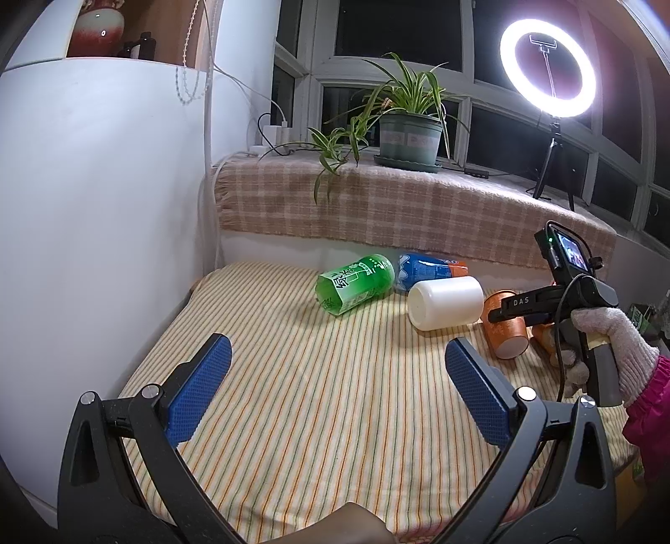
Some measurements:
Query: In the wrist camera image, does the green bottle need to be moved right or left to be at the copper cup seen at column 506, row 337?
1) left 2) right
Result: 2
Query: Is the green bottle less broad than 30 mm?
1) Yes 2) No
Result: 2
